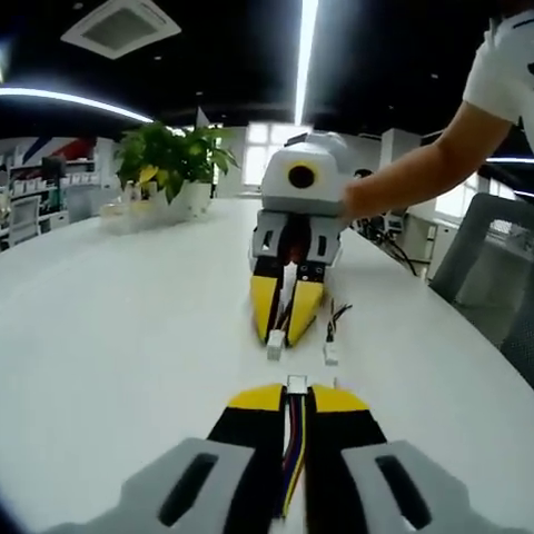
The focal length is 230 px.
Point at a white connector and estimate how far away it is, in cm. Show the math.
Position in the image: (276, 338)
Opposite edges: (275, 329), (275, 361)
Apparent span = 361 - 329 = 32 px
Actual span ~ 2.2 cm
Distance from the camera = focal length * actual span / apparent span = 230 * 2.2 / 32 = 15.8 cm
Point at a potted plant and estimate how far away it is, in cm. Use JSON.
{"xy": [172, 158], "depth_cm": 49.6}
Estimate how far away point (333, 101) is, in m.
3.625
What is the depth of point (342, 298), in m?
0.251
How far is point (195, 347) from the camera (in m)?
0.151
